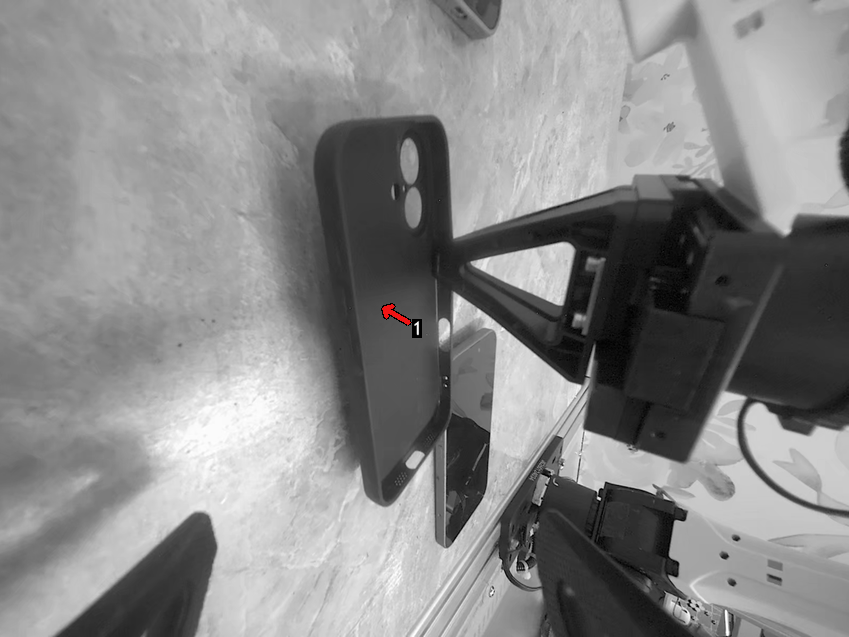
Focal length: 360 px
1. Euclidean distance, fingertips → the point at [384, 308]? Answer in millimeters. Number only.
78
